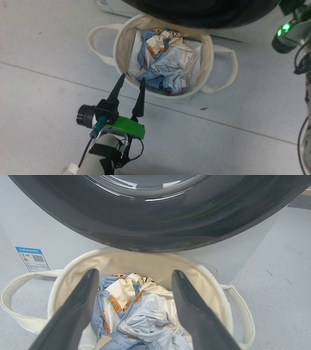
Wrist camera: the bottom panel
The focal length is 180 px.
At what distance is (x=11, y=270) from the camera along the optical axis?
579mm

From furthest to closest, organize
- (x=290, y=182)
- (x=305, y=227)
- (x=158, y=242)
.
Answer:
(x=305, y=227) > (x=158, y=242) > (x=290, y=182)

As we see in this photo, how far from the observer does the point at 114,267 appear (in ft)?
1.390

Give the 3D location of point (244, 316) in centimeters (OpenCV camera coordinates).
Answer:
(18.3, 11.3, 40.4)

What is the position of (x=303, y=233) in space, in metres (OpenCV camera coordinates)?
(0.700, -0.136, 0.918)

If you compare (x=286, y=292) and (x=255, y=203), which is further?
(x=286, y=292)

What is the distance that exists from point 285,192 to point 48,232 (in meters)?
0.460

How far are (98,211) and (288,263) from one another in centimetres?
77.1

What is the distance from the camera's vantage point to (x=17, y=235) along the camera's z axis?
420 millimetres

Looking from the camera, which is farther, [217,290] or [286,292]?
[286,292]

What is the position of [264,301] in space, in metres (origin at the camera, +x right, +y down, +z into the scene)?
(0.348, 0.126, 0.627)

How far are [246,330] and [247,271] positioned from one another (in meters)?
0.377

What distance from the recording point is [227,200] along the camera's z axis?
309 millimetres

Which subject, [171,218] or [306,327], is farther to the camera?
[306,327]

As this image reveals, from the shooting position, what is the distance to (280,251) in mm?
807

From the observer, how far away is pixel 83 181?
0.308 meters

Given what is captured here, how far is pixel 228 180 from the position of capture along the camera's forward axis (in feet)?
0.962

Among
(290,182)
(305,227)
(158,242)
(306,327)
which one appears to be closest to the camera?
(290,182)

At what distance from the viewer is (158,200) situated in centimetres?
32.6

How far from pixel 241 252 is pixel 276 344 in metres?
0.286

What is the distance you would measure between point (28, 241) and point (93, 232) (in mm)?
204

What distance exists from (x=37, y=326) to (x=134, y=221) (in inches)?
9.45

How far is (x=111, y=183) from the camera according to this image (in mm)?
327
